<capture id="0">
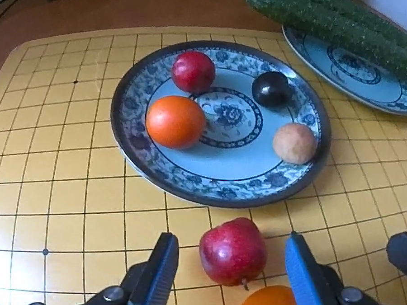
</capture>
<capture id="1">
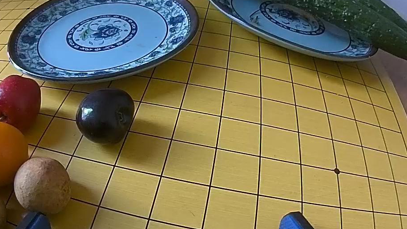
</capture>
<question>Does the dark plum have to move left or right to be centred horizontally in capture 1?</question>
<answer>right</answer>
